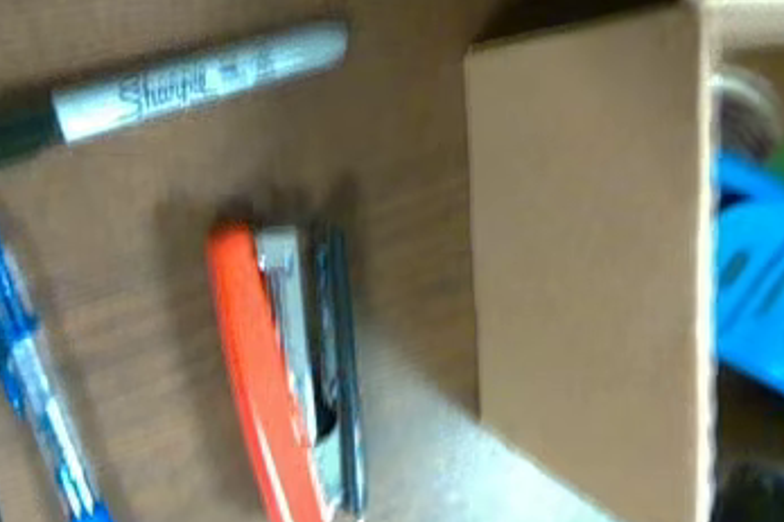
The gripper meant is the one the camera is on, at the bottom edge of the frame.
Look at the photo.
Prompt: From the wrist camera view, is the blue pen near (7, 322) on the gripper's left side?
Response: yes

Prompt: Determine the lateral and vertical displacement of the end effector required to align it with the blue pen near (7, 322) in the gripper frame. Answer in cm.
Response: 9.7 cm left and 3.6 cm down

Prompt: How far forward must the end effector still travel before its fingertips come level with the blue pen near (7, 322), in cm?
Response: 9.9 cm

